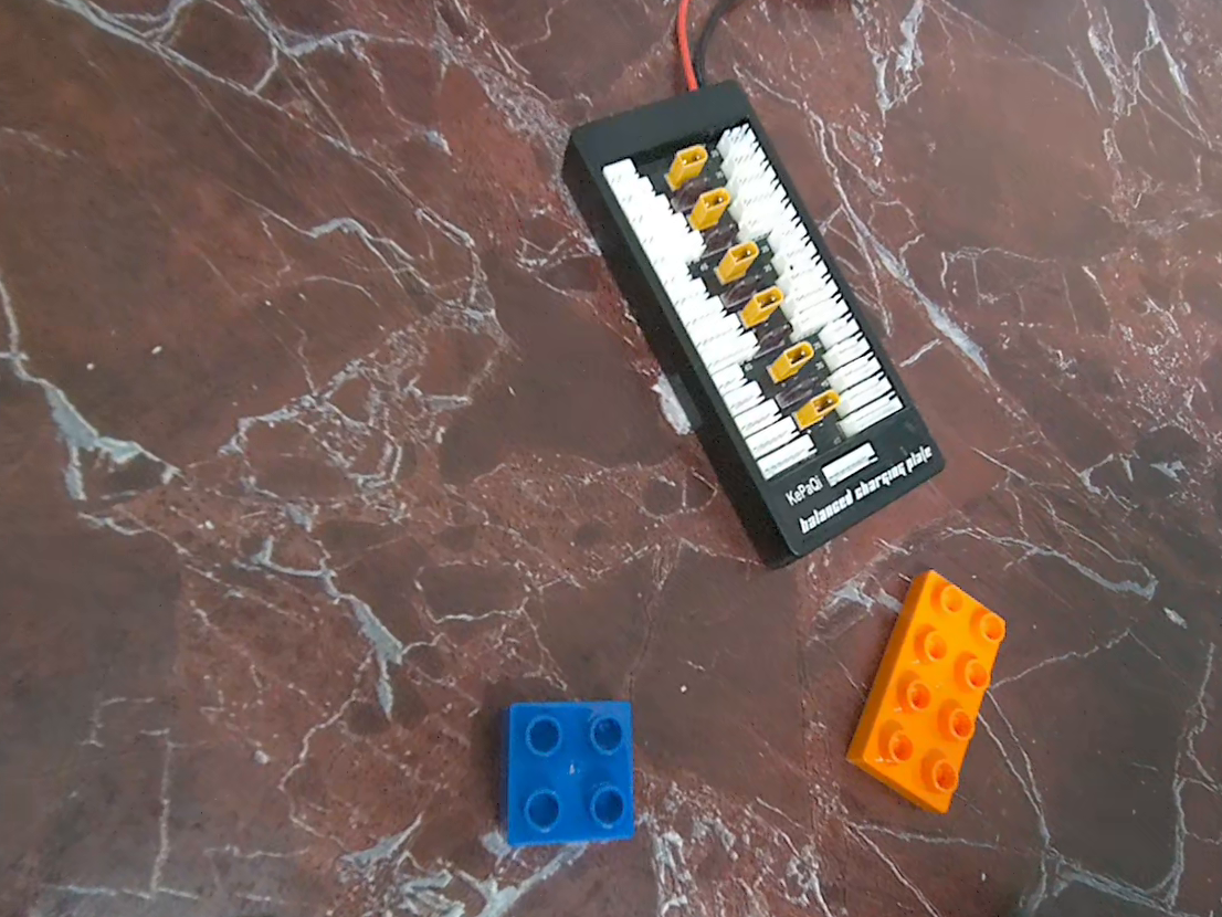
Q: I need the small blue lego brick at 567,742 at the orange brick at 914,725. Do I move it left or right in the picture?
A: Right
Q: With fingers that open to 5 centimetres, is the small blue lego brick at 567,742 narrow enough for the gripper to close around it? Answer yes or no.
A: Yes
